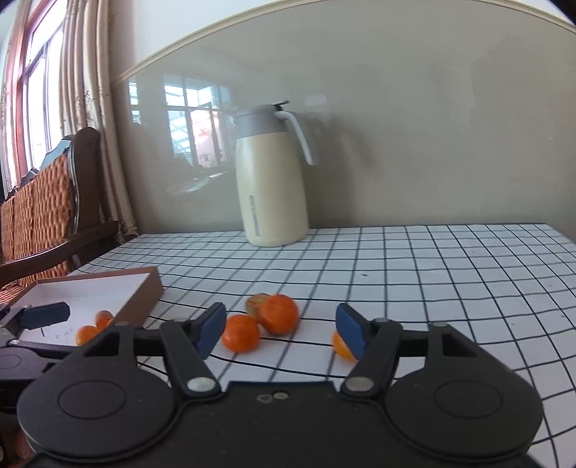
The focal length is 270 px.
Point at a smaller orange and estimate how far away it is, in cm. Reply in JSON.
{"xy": [241, 337], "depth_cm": 24.3}
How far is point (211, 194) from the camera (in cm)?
69.1
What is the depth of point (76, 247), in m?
0.599
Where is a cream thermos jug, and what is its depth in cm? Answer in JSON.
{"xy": [269, 174], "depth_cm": 47.7}
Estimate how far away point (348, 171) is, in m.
0.555
